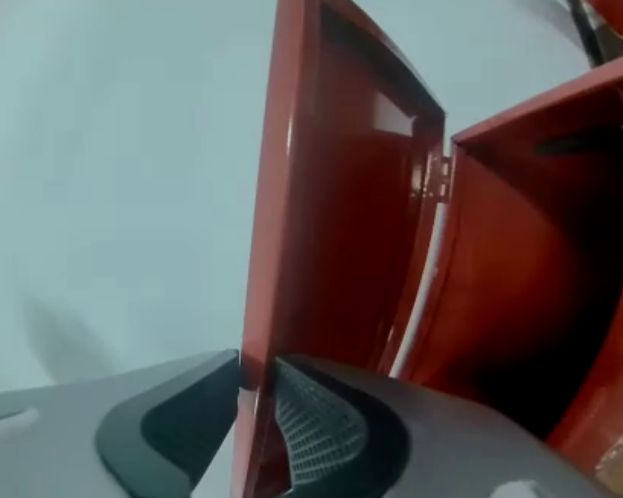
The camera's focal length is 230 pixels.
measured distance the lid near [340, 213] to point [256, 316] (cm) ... 7
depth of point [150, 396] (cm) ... 5
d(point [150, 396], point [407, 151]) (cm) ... 21
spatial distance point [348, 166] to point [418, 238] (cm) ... 11
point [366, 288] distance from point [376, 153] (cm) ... 9
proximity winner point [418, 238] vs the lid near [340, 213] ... lid near [340, 213]
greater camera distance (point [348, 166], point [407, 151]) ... point [407, 151]
